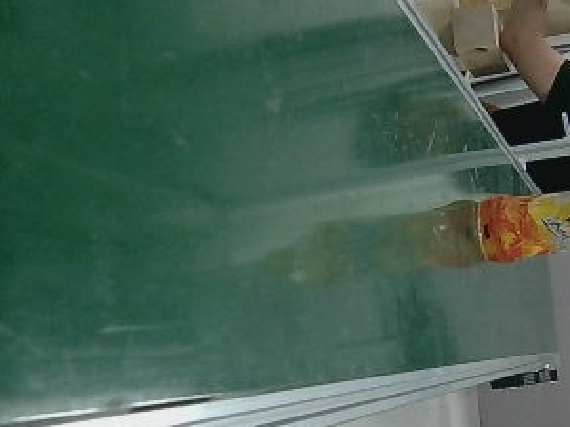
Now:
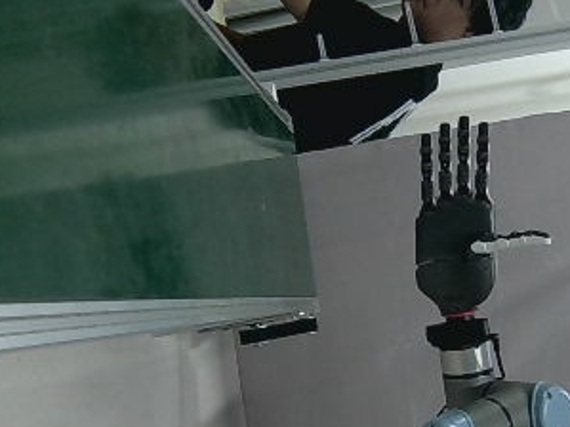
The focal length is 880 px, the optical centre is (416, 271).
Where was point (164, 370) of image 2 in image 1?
[430, 406]
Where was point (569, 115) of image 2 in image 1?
out of view
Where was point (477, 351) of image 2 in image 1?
out of view
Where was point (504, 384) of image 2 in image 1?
out of view
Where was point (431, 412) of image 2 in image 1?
out of view
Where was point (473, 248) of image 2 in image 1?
out of view
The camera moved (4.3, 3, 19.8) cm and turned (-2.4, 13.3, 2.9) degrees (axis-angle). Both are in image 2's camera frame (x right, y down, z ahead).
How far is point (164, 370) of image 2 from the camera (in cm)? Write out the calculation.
Same point in image 1: (430, 406)
Lens distortion: small
Without the rotation = (430, 406) rotated by (2.4, -13.3, -2.9) degrees = (229, 375)
Shift in x = 229 − 164 = 65 px
Pixels from centre = 229 − 416 = -187 px
Depth = (focal length × move right − pixels from centre × move ahead) ÷ shift = (880 × 4.3 − (-187) × 19.8) ÷ 65 = (3784 − (-3702.6)) ÷ 65 = 7486.6 ÷ 65 = 115.2 cm
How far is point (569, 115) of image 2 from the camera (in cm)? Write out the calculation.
Same point in image 1: out of view, so can't triangulate
Depth ≈ 156.8 cm
